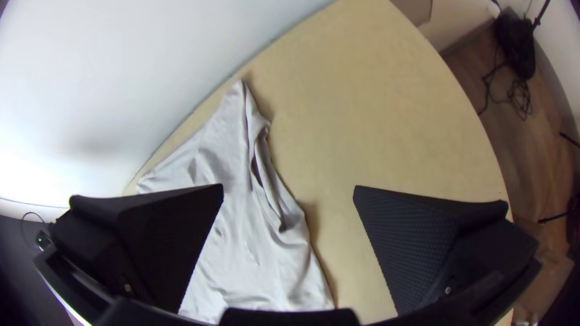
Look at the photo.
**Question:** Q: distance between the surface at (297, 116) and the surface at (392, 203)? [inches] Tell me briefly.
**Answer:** About 10.8 inches, straight-line.

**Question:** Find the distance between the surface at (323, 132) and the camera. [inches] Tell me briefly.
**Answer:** About 12.3 inches.

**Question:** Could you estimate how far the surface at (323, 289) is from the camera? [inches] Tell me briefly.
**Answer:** Looks like 10.7 inches.

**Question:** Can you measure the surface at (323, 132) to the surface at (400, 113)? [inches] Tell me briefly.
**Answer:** Roughly 4.7 inches in a straight line.

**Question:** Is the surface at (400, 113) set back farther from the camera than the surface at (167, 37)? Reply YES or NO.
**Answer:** NO

